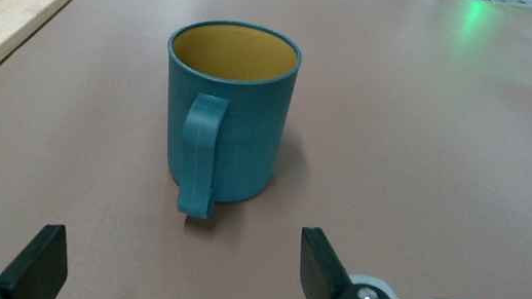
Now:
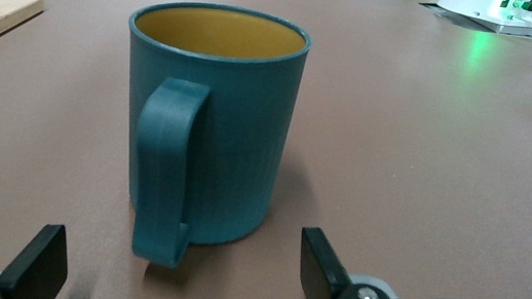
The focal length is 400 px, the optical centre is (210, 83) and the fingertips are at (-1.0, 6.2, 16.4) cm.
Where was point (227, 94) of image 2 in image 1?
[241, 104]
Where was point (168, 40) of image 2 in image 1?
[198, 63]
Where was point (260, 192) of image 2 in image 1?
[264, 166]
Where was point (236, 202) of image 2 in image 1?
[248, 174]
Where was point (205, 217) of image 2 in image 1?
[225, 184]
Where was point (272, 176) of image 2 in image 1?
[273, 155]
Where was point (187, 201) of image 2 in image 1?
[213, 175]
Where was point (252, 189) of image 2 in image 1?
[259, 164]
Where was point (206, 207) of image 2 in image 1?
[226, 177]
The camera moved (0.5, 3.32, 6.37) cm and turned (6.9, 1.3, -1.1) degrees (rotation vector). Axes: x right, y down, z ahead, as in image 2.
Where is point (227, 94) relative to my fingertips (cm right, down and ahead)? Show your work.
Same point in image 1: (241, 104)
Lens distortion: small
With the camera's turn undone = (241, 104) rotated by (-6.9, -1.3, 1.1) degrees = (231, 153)
Parallax in y = 153 - 94 = 59 px
Pixels from centre = 153 - 83 = 70 px
Depth = (focal length · move down - pixels from centre · move ahead) / parallax = (400 · 3.32 - 70 · 6.37) / 59 = (1328 - 445.9) / 59 = 882.1 / 59 = 15.0 cm
Right of the camera = (x - centre x) · depth / focal length = (227 - 210) · 15.0 / 400 = 0.6 cm
Down from the camera = (y - centre y) · depth / focal length = (94 - 83) · 15.0 / 400 = 0.4 cm
Offset = (right, down, depth) - fingertips = (0.6, 0.4, 15.0) - (-1.0, 6.2, 16.4) = (1.6, -5.8, -1.4) cm
Between the fingers? no
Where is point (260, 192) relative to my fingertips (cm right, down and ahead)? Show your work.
Same point in image 1: (264, 166)
Lens distortion: small
With the camera's turn undone = (264, 166) rotated by (-6.9, -1.3, 1.1) degrees = (254, 218)
Parallax in y = 218 - 192 = 26 px
Pixels from centre = 218 - 83 = 135 px
Depth = (focal length · move down - pixels from centre · move ahead) / parallax = (400 · 3.32 - 135 · 6.37) / 26 = (1328 - 859.95) / 26 = 468.05 / 26 = 18.0 cm
Right of the camera = (x - centre x) · depth / focal length = (260 - 210) · 18.0 / 400 = 2.2 cm
Down from the camera = (y - centre y) · depth / focal length = (192 - 83) · 18.0 / 400 = 4.9 cm
Offset = (right, down, depth) - fingertips = (2.2, 4.9, 18.0) - (-1.0, 6.2, 16.4) = (3.2, -1.3, 1.6) cm
Between the fingers? no
